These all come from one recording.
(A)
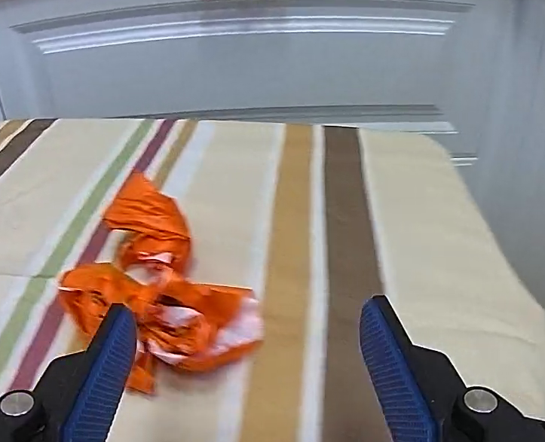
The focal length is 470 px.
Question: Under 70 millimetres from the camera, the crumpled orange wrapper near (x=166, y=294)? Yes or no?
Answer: no

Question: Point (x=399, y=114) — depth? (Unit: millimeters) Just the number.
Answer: 664

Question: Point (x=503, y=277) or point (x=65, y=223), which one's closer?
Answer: point (x=503, y=277)

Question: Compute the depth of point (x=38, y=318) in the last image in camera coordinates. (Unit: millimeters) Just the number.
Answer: 209

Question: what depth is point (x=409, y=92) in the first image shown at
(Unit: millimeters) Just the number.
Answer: 641

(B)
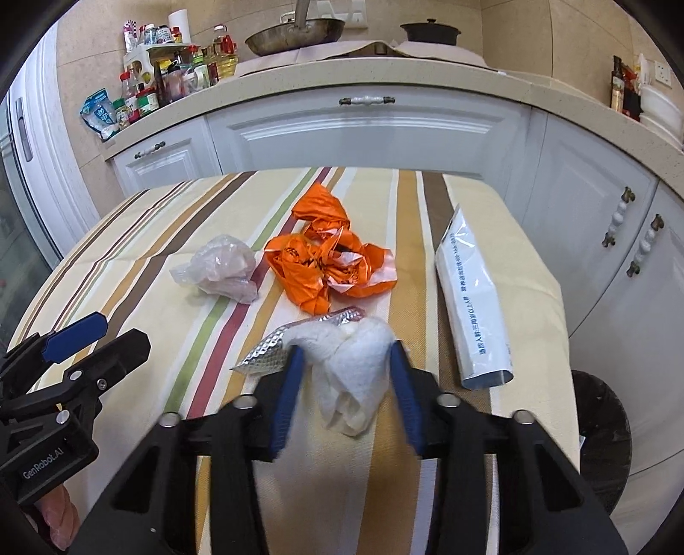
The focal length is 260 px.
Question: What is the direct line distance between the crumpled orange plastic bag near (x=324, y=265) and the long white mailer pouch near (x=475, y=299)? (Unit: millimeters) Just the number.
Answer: 90

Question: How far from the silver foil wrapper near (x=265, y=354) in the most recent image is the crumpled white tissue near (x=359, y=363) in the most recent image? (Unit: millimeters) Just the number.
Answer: 46

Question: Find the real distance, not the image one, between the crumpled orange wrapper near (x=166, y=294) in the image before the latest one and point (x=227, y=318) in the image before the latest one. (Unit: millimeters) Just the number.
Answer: 32

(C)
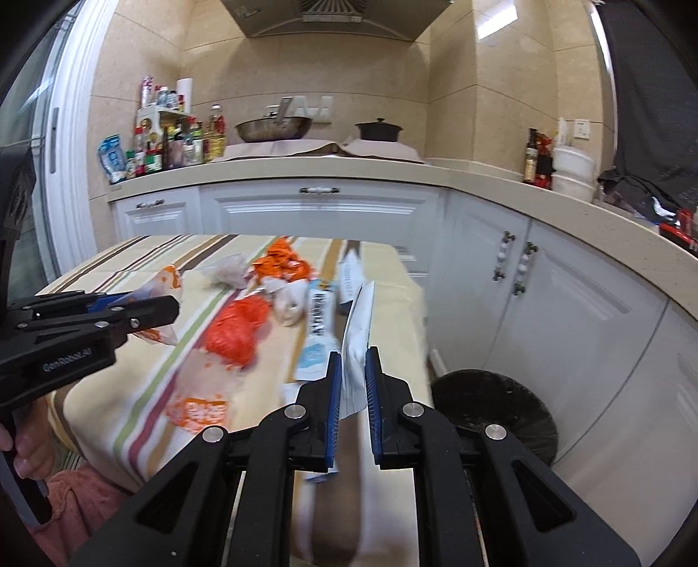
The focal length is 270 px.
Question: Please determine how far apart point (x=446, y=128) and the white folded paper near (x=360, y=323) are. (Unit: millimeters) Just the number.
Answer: 1146

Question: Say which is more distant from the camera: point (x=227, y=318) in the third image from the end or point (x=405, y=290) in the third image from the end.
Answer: point (x=405, y=290) in the third image from the end

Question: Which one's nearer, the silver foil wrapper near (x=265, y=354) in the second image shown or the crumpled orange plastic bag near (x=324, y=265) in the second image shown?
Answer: silver foil wrapper

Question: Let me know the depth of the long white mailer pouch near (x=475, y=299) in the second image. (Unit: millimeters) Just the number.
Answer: 139

